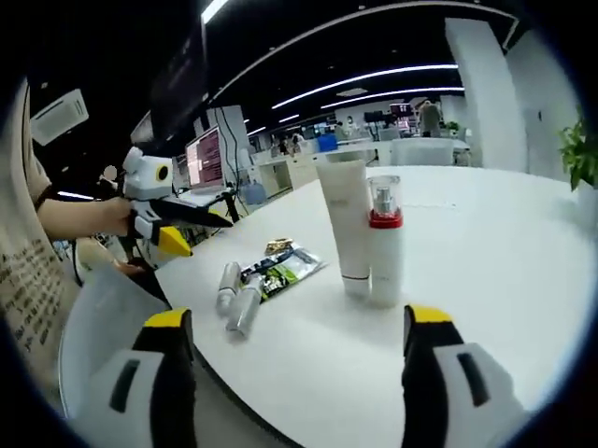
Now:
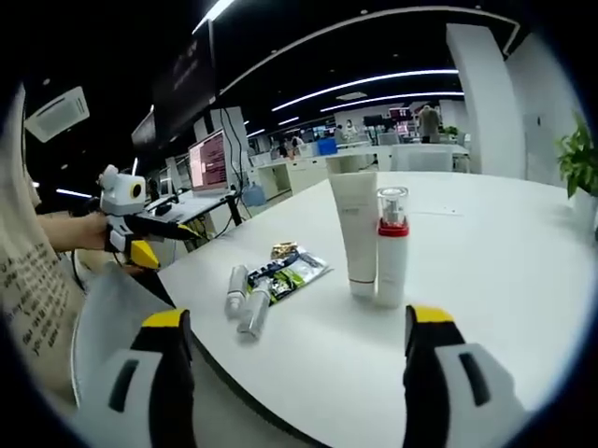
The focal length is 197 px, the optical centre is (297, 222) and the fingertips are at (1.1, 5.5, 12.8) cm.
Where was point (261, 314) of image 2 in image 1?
[250, 311]
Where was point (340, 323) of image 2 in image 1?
[334, 321]
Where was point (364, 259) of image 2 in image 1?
[356, 253]
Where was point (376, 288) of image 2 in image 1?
[370, 285]
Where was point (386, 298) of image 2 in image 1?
[381, 295]
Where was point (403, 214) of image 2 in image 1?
[395, 204]
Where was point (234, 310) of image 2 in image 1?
[224, 307]
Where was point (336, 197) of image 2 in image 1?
[324, 187]
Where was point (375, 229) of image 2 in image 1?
[366, 221]
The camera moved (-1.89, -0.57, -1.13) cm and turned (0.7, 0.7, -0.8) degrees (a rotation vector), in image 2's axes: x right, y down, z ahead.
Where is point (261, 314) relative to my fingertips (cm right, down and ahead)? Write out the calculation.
In image 1: (250, 311)
Lens distortion: too large to triangulate
Depth ≈ 26.5 cm
Right of the camera ≈ -5.4 cm
Down from the camera ≈ 13.6 cm
From the fingertips = (right, down, depth) − fingertips = (-5.4, 13.6, 26.5) − (1.1, 5.5, 12.8) = (-6.5, 8.1, 13.7) cm
Between the fingers? no
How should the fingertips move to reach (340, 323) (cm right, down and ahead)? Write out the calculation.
In image 1: (334, 321)
Lens distortion: too large to triangulate
Depth ≈ 24.4 cm
Right of the camera ≈ 6.0 cm
Down from the camera ≈ 14.1 cm
From the fingertips = (right, down, depth) − fingertips = (6.0, 14.1, 24.4) − (1.1, 5.5, 12.8) = (4.9, 8.6, 11.6) cm
Between the fingers? no
